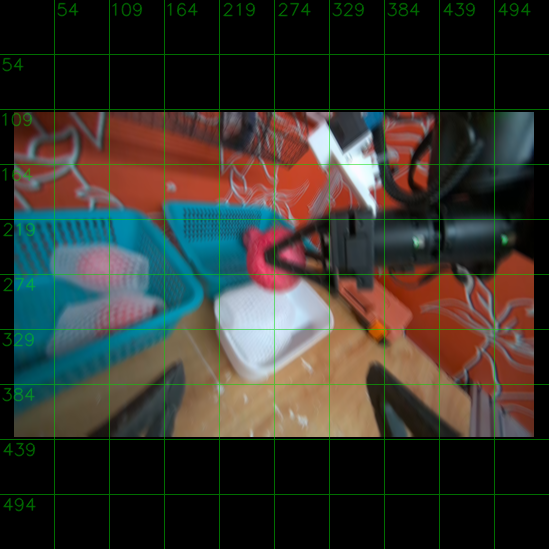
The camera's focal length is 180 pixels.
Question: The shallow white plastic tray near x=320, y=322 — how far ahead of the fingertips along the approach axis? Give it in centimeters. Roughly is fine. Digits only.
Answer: 27

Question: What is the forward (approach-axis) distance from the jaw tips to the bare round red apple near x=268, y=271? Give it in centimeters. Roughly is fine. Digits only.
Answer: 12

